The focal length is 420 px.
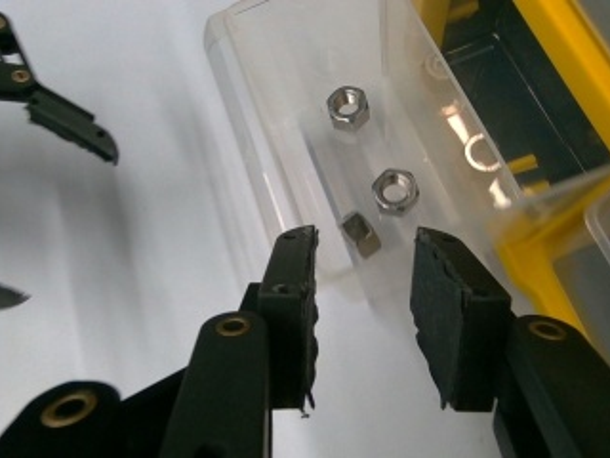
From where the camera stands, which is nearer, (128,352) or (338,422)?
(338,422)

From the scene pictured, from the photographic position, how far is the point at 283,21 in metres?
0.177

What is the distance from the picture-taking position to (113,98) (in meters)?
0.298

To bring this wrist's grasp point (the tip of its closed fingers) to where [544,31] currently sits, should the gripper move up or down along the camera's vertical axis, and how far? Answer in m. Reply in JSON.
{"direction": "up", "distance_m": 0.067}

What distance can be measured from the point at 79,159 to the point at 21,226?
0.184ft

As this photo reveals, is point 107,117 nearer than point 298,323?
No

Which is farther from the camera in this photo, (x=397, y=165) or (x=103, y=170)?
(x=103, y=170)

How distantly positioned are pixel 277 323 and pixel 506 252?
0.522ft

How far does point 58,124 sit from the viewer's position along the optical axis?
190 millimetres

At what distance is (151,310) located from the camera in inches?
9.62

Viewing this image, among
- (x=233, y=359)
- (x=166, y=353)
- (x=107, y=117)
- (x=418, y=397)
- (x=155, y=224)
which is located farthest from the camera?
(x=107, y=117)

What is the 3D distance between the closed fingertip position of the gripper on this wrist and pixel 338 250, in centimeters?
12.4

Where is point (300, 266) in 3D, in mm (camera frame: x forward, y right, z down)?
(84, -1, 7)

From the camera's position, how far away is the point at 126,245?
10.24 inches

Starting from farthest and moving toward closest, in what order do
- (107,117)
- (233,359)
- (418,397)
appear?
1. (107,117)
2. (418,397)
3. (233,359)

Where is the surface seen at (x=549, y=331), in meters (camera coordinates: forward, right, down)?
(0.068, 0.041, 0.017)

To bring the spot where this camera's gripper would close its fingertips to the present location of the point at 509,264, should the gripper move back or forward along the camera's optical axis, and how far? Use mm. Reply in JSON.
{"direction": "forward", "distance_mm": 85}

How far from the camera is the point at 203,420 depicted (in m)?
0.051

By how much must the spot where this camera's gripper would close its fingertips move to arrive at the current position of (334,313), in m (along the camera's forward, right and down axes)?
(0.114, 0.002, 0.040)

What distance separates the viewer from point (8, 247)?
27.4 cm

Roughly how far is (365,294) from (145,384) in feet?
0.428

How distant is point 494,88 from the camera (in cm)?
22.6

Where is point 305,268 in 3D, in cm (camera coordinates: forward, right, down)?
(8.3, 0.0, 0.8)

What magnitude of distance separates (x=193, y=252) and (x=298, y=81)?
0.382ft

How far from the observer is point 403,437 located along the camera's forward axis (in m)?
0.202

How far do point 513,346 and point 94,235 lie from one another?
26.0 centimetres

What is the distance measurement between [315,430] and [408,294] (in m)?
0.085
